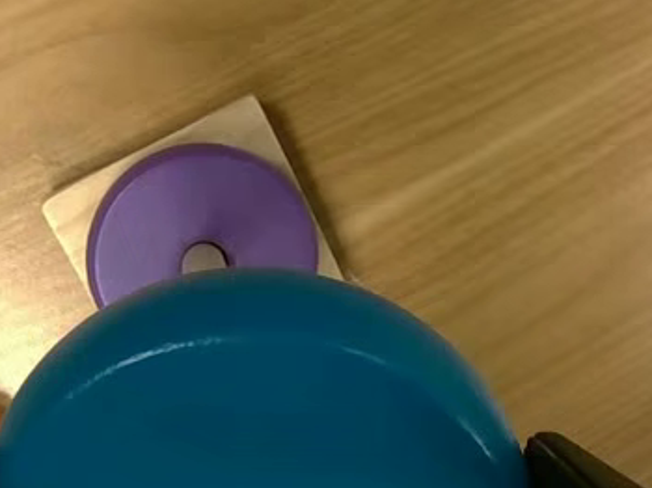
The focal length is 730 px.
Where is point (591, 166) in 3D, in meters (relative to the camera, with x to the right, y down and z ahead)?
(0.105, -0.031, 0.305)

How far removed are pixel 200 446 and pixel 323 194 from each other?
0.685 feet

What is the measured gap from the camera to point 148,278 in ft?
0.769

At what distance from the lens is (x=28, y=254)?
26.1 cm

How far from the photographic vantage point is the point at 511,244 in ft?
0.994

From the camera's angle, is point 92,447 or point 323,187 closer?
point 92,447

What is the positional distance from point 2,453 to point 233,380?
0.089ft

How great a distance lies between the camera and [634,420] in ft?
1.080

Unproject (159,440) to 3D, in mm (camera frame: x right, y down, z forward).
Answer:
(-18, 21, 77)

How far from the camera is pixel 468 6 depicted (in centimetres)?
28.3

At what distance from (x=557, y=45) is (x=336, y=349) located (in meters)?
0.249

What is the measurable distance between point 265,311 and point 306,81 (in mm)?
206

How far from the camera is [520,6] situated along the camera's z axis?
11.30 inches

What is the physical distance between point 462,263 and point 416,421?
224 mm

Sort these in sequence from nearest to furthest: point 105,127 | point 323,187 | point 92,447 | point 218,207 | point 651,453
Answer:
point 92,447 < point 218,207 < point 105,127 < point 323,187 < point 651,453

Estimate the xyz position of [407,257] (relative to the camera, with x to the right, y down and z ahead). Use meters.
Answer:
(0.031, 0.005, 0.294)

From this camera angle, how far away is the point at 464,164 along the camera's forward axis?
293mm

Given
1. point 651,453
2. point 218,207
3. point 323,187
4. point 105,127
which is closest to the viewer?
point 218,207

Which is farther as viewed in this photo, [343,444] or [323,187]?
[323,187]

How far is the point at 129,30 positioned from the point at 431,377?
0.214m

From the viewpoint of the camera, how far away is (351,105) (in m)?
0.279

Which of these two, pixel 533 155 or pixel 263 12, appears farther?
pixel 533 155

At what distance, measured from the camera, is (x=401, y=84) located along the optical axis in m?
0.282
